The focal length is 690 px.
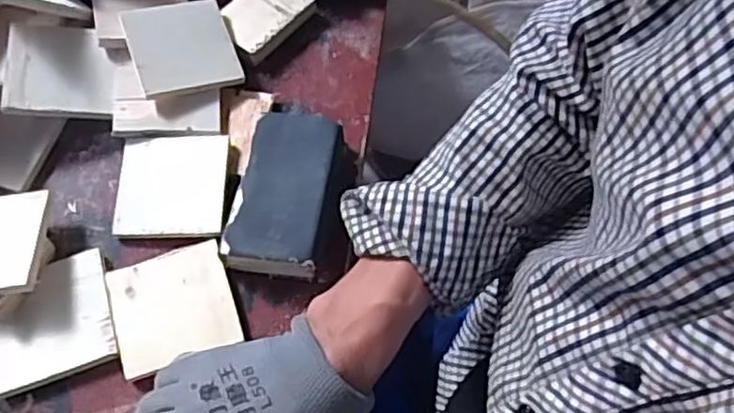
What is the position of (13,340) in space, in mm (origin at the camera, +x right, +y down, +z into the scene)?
(-266, 101, 519)

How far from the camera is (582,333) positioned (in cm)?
33.6

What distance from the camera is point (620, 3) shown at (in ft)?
1.169

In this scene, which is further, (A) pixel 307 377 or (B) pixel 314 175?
(B) pixel 314 175

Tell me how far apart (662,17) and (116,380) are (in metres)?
0.437

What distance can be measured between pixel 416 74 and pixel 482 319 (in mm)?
290

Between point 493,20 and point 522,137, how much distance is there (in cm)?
31.9

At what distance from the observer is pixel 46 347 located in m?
0.517

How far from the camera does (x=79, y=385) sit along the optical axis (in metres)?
0.514

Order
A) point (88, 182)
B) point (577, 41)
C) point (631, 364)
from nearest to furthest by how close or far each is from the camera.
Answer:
point (631, 364) → point (577, 41) → point (88, 182)

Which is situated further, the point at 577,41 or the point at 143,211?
the point at 143,211

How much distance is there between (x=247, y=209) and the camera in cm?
54.3

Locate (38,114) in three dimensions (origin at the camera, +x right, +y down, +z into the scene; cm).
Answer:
(-27.9, -7.8, 58.7)

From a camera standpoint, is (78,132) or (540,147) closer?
(540,147)

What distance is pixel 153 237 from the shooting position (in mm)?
571

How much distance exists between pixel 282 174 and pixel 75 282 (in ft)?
0.599

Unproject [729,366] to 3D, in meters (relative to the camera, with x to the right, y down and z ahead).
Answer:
(0.134, 0.059, 0.255)

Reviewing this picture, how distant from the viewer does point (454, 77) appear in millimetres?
733

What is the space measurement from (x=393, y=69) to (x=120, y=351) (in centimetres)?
37.5

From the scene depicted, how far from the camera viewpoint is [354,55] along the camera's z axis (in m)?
0.658

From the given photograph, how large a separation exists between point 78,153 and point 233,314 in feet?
0.702

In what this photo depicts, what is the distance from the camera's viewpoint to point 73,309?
0.530 m

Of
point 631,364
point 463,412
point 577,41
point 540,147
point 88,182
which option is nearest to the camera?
point 631,364
